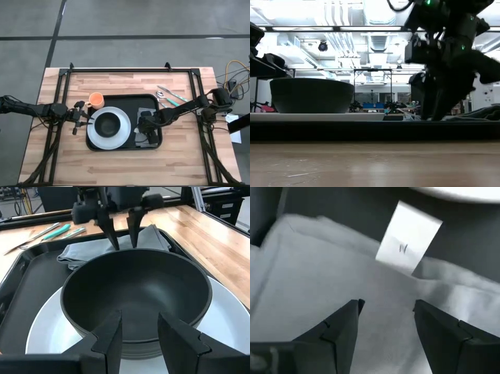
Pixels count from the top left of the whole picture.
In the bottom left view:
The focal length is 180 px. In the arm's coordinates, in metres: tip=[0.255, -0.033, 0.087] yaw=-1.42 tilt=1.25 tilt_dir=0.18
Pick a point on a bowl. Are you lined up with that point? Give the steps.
Bowl: pixel (135, 293)
Where the gripper would land if lowered vertically: (141, 345)
Gap right in the image ~ -0.001 m
Gap up in the image ~ 0.116 m
Image right, in the arm's axes = (cos(yaw), sin(yaw)) = (cos(-1.42), sin(-1.42)) = (0.150, -0.989)
Image up, in the arm's axes = (-sin(yaw), cos(yaw)) = (0.989, 0.150)
Move = gap right * image right + gap up * image up = -0.001 * (0.150, -0.989) + 0.116 * (0.989, 0.150) = (0.115, 0.018) m
Target = tip + move = (0.255, -0.033) + (0.115, 0.018) = (0.370, -0.015) m
Length of the move = sqrt(0.115**2 + 0.018**2) = 0.116 m
Lined up (within 0.02 m)? 0.116 >= 0.02, so no
